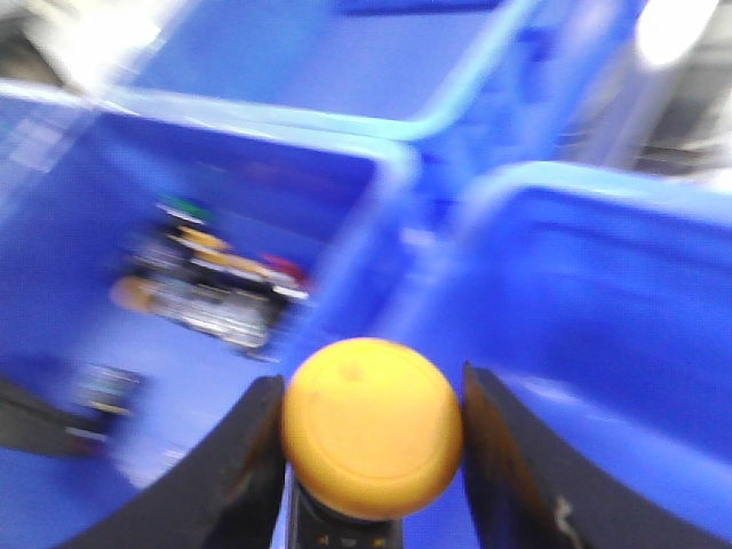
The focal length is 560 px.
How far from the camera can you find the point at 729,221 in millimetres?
214

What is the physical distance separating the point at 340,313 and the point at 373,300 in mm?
28

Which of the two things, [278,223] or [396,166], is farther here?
[278,223]

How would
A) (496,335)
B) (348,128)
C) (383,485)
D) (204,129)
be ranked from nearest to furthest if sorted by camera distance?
(383,485) < (496,335) < (348,128) < (204,129)

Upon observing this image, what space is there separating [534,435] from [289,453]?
0.137 ft

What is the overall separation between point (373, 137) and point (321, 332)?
0.119 m

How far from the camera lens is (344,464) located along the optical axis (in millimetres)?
94

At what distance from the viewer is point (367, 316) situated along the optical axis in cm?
31.7

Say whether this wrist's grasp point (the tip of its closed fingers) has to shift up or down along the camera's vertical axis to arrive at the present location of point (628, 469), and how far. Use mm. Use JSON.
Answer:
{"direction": "down", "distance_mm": 87}

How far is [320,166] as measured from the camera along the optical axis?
37.6 cm

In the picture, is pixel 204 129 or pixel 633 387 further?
pixel 204 129

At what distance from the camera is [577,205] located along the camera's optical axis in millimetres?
256

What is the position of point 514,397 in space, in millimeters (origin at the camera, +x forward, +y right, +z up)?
(99, 27, -24)

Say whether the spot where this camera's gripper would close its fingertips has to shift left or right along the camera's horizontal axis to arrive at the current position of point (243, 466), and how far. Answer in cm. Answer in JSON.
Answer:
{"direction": "left", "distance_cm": 2.0}

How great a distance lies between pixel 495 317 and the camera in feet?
0.994

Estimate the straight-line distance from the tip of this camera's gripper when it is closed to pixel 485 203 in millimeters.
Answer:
174

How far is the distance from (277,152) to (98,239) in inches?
12.59

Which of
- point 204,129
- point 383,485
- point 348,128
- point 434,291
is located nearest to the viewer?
point 383,485

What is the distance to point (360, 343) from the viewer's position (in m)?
0.112

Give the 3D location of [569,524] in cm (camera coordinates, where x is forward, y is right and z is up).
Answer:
(6.4, 2.3, -3.0)

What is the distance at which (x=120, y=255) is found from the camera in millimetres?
618

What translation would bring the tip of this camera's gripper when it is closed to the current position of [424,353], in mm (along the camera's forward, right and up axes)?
(143, 26, -11)

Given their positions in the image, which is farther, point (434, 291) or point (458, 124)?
point (458, 124)

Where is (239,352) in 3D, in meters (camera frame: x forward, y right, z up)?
(0.461, -0.100, -0.075)

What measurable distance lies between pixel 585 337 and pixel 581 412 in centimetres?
4.6

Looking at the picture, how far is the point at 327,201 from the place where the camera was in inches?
16.92

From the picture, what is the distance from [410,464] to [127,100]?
47.8 centimetres
